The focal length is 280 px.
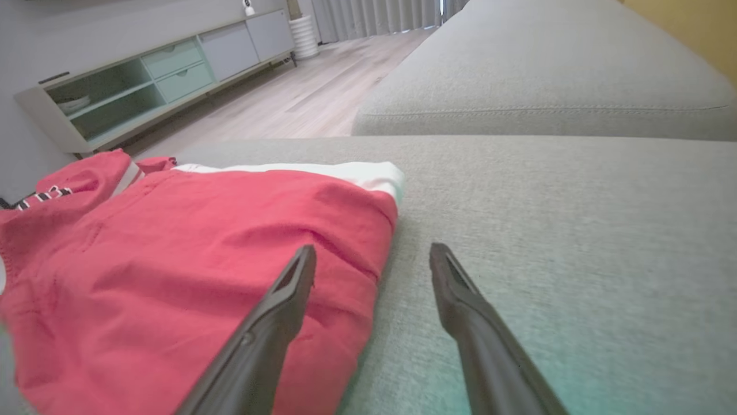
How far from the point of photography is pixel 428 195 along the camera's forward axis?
19.7 centimetres

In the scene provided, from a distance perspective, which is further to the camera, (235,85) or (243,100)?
(235,85)

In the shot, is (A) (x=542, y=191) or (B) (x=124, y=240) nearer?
(B) (x=124, y=240)

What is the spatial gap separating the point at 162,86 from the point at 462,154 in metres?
2.257

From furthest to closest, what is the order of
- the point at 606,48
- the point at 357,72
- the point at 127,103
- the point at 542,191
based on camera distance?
the point at 357,72, the point at 127,103, the point at 606,48, the point at 542,191

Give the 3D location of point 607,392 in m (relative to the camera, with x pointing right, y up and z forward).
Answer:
(0.081, -0.055, 0.092)

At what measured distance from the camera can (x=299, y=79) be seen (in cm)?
231.4

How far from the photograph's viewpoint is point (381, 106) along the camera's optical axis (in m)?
0.484

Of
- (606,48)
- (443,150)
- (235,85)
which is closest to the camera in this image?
(443,150)

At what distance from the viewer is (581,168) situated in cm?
19.2

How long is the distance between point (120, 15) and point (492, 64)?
252.6 centimetres

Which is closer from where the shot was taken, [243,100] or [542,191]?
[542,191]

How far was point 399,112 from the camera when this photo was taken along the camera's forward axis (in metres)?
0.462

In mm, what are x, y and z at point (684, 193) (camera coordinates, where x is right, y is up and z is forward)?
(179, 21, 152)

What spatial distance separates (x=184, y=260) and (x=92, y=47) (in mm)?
2544

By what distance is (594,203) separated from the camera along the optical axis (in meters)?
0.159

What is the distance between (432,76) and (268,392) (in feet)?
1.746

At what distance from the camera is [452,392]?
10.3cm

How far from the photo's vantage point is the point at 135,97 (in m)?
1.732

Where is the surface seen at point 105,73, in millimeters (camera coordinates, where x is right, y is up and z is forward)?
(-1547, 927, 1591)

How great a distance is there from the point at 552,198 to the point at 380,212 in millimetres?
109

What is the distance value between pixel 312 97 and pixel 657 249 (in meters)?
1.995

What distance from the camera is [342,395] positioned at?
0.112 meters
